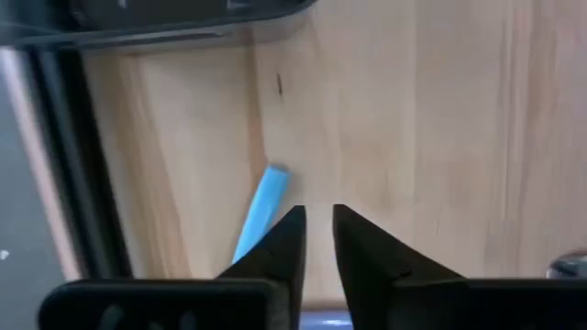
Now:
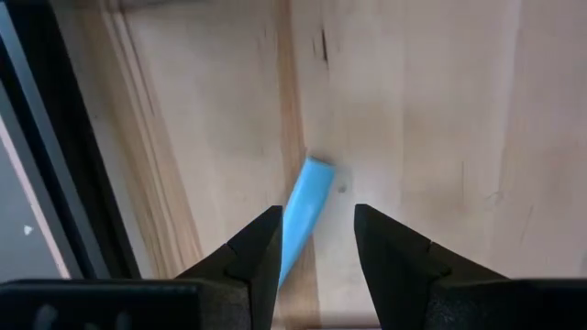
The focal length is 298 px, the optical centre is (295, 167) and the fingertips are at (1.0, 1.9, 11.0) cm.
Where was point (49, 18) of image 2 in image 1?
[78, 66]
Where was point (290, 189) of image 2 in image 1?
[255, 191]
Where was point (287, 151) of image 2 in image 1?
[252, 161]
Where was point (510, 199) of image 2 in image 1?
[423, 200]
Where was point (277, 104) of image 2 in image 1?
[245, 124]
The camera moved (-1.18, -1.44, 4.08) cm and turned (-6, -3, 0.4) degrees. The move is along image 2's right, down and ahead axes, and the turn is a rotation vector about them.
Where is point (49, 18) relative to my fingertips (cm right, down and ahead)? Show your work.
Same point in image 1: (78, 66)
Lens distortion: small
With the camera's turn undone = (78, 66) rotated by (6, 3, -0.4) degrees = (92, 36)
Shift in x = 92 - 49 = 43 px
Pixels from centre = 92 - 295 = -203 px
Depth = (focal length * move right - pixels from centre * move ahead) / shift = (298 * (-1.18) - (-203) * 4.08) / 43 = (-351.64 - (-828.24)) / 43 = 476.6 / 43 = 11.1 cm
Right of the camera = (x - centre x) * depth / focal length = (49 - 295) * 11.1 / 298 = -9.2 cm
Down from the camera = (y - centre y) * depth / focal length = (18 - 167) * 11.1 / 298 = -5.5 cm
Offset = (right, down, depth) - fingertips = (-9.2, -5.5, 11.1) - (1.0, 1.9, 11.0) = (-10.2, -7.4, 0.1) cm
Would the fingertips close on that exact spot? no
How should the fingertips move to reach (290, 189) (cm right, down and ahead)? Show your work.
Same point in image 1: (255, 191)
Lens distortion: small
With the camera's turn undone = (255, 191) rotated by (6, 3, -0.4) degrees = (271, 160)
Shift in y = 160 - 189 = -29 px
Pixels from centre = 160 - 167 = -7 px
Depth = (focal length * move down - pixels from centre * move ahead) / shift = (298 * (-1.44) - (-7) * 4.08) / (-29) = (-429.12 - (-28.56)) / (-29) = -400.56 / (-29) = 13.8 cm
Right of the camera = (x - centre x) * depth / focal length = (290 - 295) * 13.8 / 298 = -0.2 cm
Down from the camera = (y - centre y) * depth / focal length = (189 - 167) * 13.8 / 298 = 1.0 cm
Offset = (right, down, depth) - fingertips = (-0.2, 1.0, 13.8) - (1.0, 1.9, 11.0) = (-1.2, -0.9, 2.8) cm
Would the fingertips close on that exact spot? no
